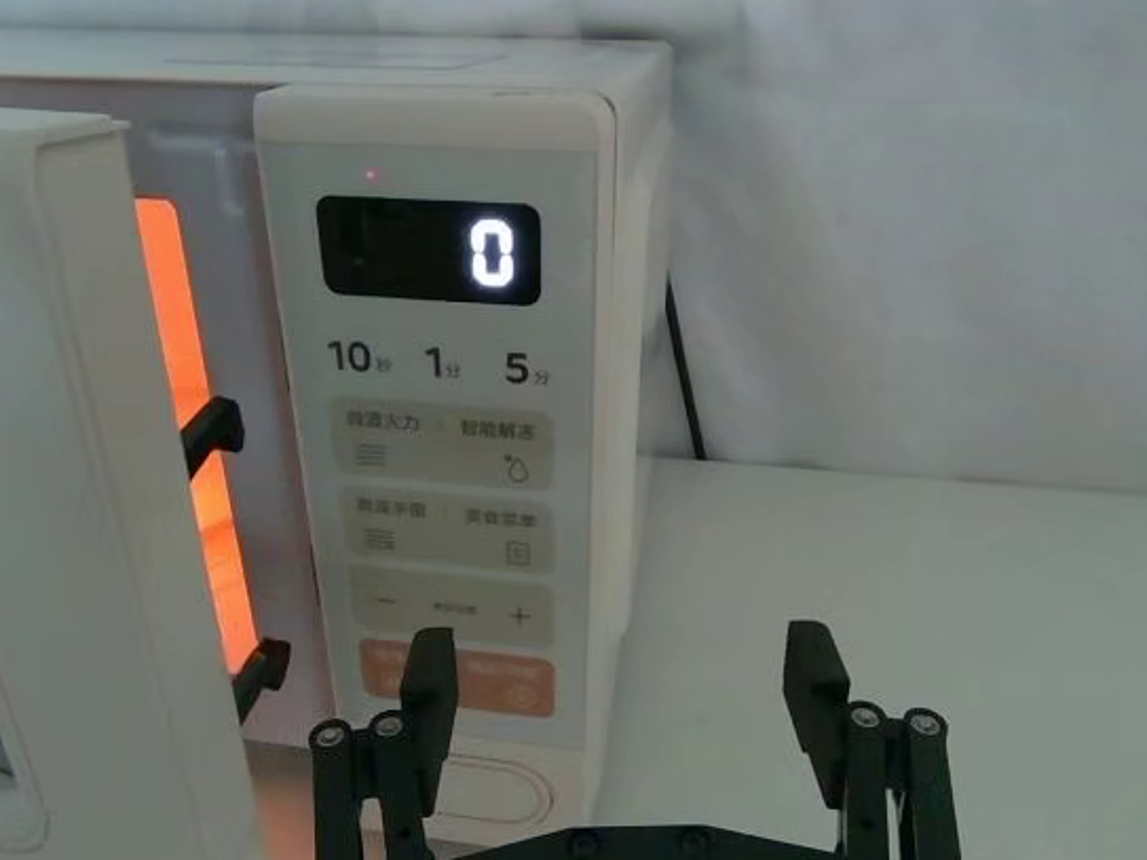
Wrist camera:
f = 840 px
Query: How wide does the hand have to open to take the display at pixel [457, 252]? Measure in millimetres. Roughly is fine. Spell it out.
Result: twenty-three millimetres
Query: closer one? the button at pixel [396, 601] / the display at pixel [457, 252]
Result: the display
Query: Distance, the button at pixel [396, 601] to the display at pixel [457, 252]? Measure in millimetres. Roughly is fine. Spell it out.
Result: one hundred four millimetres
